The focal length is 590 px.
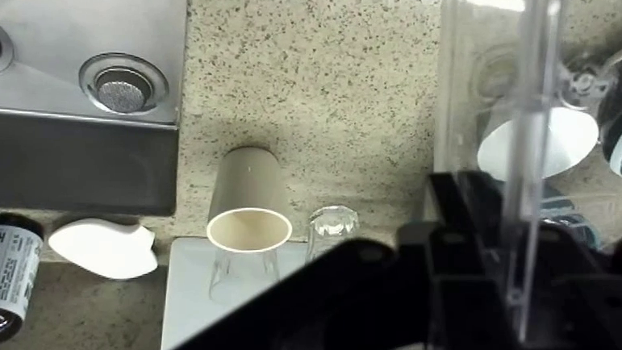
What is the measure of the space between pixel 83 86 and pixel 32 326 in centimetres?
31.4

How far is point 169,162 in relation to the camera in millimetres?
835

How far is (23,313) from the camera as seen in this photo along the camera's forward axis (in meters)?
0.709

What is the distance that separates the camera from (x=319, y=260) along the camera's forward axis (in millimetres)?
119

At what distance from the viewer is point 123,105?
32.22 inches

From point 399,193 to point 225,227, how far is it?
9.68 inches

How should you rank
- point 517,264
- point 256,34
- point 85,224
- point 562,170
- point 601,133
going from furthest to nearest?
1. point 85,224
2. point 562,170
3. point 601,133
4. point 256,34
5. point 517,264

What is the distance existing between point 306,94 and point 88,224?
33.6 centimetres

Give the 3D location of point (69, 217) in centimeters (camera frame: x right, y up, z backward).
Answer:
(-29.8, -5.2, -76.6)

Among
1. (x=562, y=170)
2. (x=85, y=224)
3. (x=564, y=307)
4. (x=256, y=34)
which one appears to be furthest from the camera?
(x=85, y=224)

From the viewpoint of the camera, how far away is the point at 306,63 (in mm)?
582

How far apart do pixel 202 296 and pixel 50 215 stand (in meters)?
0.211

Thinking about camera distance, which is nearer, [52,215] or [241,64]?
[241,64]

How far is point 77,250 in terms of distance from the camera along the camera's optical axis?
0.783 m

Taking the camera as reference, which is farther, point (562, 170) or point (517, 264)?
point (562, 170)

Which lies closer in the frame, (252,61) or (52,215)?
(252,61)

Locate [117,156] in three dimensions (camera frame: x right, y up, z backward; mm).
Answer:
(-261, 26, -830)

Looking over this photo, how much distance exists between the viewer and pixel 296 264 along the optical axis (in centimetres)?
83.9

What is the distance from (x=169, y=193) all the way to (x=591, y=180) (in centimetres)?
54.4

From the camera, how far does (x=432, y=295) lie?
3.88 inches

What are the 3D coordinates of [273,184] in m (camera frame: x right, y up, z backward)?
(-0.041, -0.010, -0.656)

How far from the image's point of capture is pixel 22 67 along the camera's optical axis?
77.5cm

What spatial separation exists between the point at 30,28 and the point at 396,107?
0.445m
